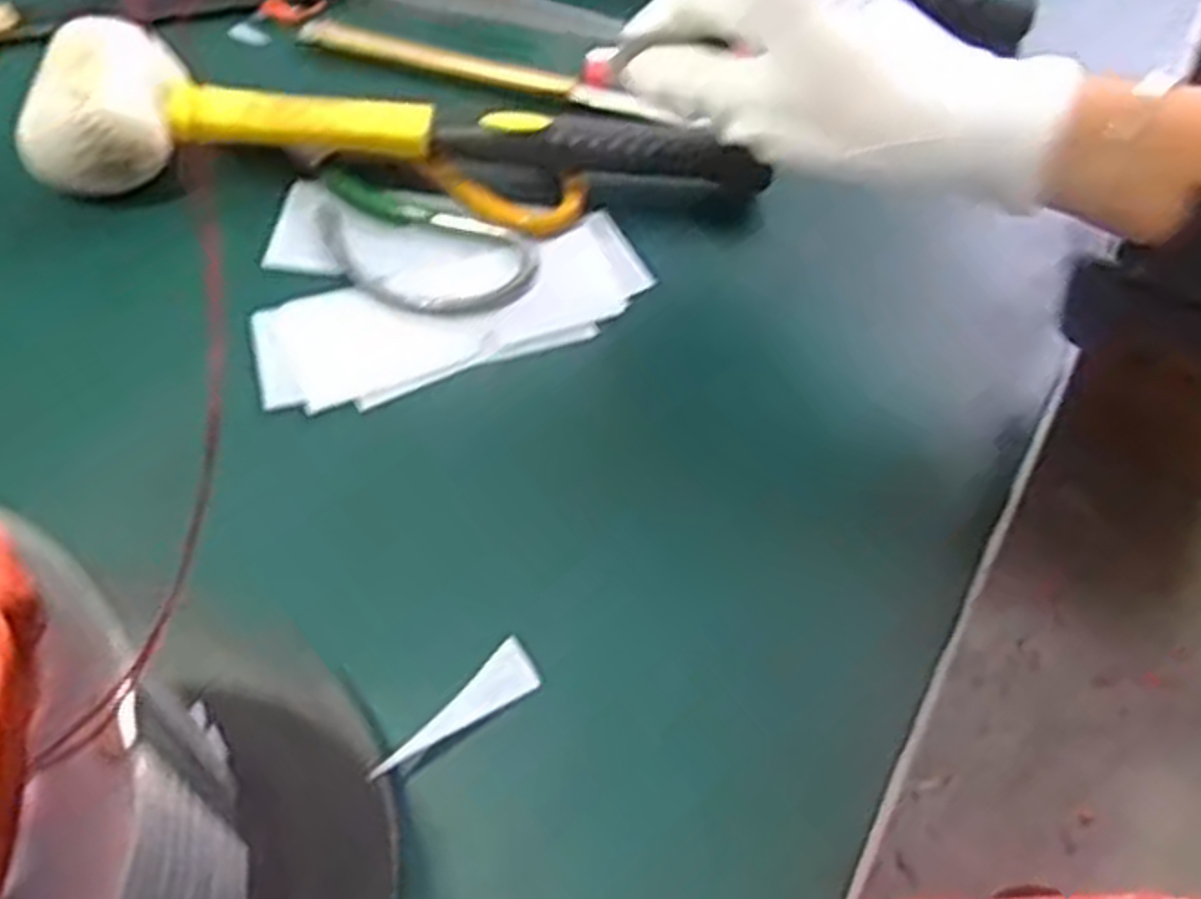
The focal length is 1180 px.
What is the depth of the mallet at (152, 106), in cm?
46.7
